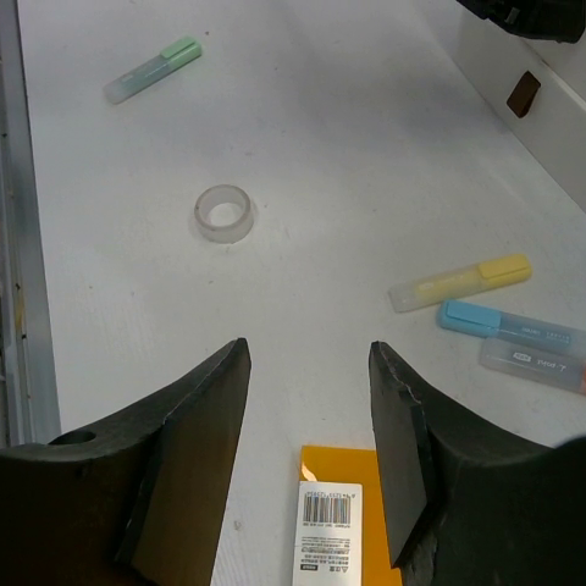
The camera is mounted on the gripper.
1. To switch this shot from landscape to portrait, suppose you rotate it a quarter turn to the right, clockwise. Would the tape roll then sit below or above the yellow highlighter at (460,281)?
above
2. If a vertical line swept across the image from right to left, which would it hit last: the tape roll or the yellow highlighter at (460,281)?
the tape roll
